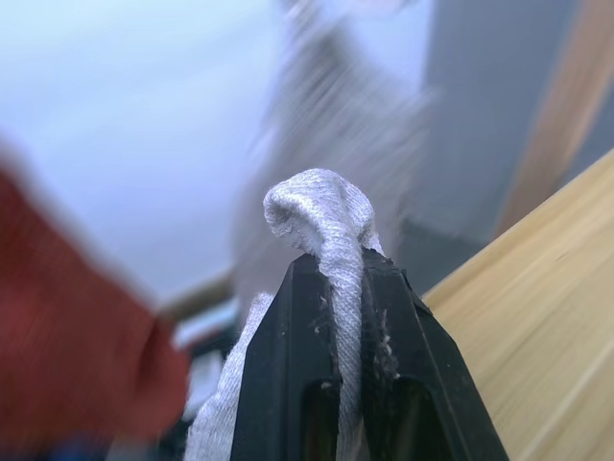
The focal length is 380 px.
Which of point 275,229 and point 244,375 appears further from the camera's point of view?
point 275,229

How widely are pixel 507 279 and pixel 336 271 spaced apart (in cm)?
25.2

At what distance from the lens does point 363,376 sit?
66 mm

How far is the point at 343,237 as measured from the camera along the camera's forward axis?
0.079m

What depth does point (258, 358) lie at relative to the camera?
2.44 inches

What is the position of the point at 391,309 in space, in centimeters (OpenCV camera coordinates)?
(1.5, 1.3, 6.6)

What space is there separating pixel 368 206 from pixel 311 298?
41mm

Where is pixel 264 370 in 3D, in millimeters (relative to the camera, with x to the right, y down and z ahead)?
(-7, 22, 60)

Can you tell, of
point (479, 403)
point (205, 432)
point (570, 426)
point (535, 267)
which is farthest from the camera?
point (535, 267)

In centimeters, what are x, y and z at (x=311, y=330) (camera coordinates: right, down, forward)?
(0.1, 1.6, 6.2)

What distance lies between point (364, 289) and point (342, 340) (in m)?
0.010

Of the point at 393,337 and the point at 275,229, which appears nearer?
the point at 393,337

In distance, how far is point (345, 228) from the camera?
3.22 inches

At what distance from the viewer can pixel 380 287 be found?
70 mm

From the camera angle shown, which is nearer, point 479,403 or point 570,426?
point 479,403

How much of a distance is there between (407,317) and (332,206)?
1.28 inches

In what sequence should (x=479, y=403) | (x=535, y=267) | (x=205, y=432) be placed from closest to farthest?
(x=479, y=403) → (x=205, y=432) → (x=535, y=267)

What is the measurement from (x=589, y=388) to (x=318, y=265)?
229mm

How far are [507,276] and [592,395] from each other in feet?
0.299

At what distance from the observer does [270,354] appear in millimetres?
62

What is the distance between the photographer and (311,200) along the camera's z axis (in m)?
0.088

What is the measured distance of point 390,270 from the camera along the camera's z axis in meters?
0.075

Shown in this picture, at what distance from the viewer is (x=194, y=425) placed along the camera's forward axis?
8.5 cm
